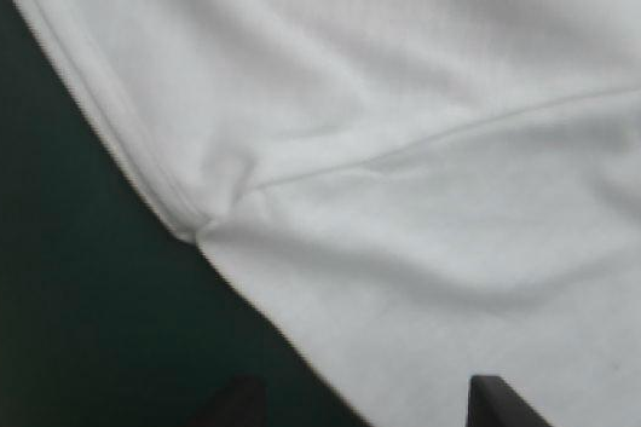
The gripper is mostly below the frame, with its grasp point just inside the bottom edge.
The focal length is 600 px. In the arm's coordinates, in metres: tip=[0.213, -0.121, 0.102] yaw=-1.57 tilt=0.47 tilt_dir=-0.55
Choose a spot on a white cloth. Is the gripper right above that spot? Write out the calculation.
White cloth: pixel (600, 200)
Spot straight below the gripper: (341, 392)
Offset right in the image ≈ 0.077 m
Offset up in the image ≈ 0.049 m
Image right, in the arm's axes = (cos(yaw), sin(yaw)) = (cos(-1.57), sin(-1.57)) = (0.001, -1.000)
Image up, in the arm's axes = (-sin(yaw), cos(yaw)) = (1.000, 0.001)
Move = offset right * image right + offset up * image up = 0.077 * (0.001, -1.000) + 0.049 * (1.000, 0.001) = (0.049, -0.077) m
Target = tip + move = (0.213, -0.121) + (0.049, -0.077) = (0.262, -0.198) m
Length of the move = sqrt(0.049^2 + (-0.077)^2) = 0.091 m
Lined up (within 0.02 m)? 0.091 >= 0.02, so no
